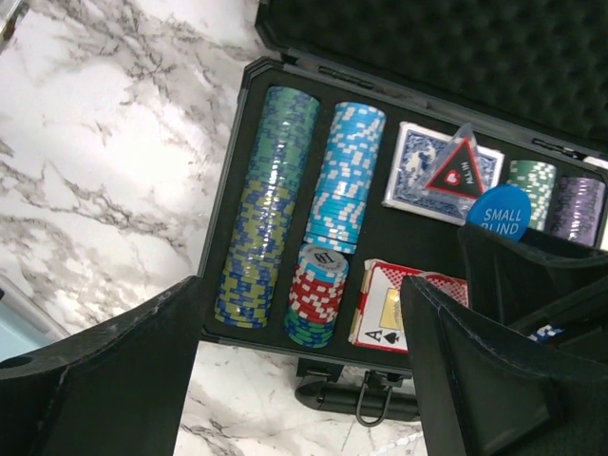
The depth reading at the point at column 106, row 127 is 33 cm.
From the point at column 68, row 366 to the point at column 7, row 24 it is 35 cm.
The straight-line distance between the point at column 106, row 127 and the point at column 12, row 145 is 7 cm.
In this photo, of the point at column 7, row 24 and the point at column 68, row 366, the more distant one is the point at column 7, row 24.
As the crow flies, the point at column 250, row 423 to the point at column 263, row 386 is 3 cm.
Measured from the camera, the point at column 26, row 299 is 32 cm away.
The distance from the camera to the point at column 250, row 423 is 36 cm.
